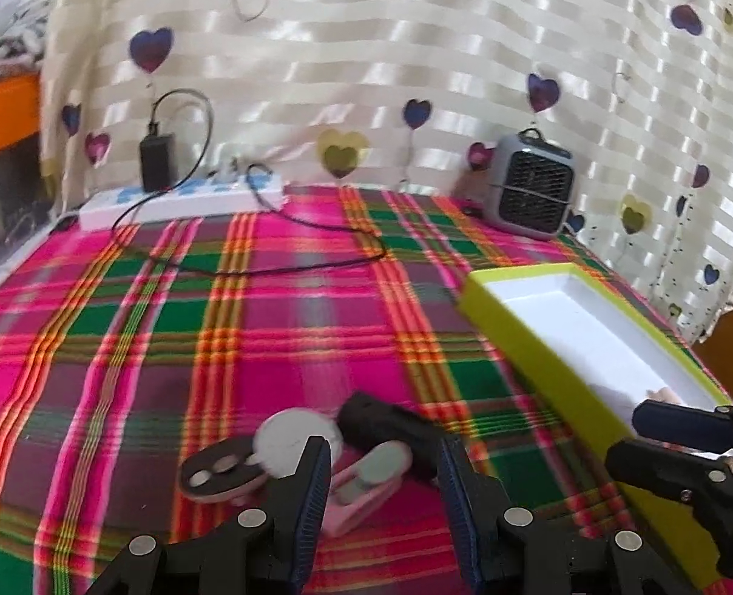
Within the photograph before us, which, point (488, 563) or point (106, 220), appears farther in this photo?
point (106, 220)

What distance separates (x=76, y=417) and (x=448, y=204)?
0.509 meters

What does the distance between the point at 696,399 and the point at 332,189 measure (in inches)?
19.41

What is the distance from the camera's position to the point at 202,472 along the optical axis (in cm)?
13.5

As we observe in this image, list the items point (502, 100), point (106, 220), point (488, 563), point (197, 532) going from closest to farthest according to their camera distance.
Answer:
point (488, 563) < point (197, 532) < point (106, 220) < point (502, 100)

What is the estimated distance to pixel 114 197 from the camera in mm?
376

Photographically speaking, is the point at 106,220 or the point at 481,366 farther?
the point at 106,220

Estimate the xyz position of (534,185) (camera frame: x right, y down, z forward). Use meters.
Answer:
(0.211, -0.149, 0.431)

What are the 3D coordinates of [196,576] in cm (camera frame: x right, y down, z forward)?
(-3.7, 5.6, 5.6)

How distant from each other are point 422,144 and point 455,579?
506 millimetres

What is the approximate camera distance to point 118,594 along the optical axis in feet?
0.143

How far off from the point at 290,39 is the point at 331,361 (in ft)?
1.344

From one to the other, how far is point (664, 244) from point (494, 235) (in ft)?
1.423

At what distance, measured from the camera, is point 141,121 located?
15.79 inches

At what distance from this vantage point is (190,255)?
1.037 feet

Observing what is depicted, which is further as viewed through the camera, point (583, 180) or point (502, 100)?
point (583, 180)

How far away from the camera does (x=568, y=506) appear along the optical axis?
0.503 ft

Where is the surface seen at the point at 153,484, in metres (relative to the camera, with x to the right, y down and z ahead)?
(-0.102, 0.083, 0.139)

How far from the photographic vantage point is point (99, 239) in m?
0.333

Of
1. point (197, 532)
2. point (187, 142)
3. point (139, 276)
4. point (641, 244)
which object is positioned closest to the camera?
point (197, 532)

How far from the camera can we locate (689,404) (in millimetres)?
218

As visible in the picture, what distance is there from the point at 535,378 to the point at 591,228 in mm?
493

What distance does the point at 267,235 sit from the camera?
0.361 m
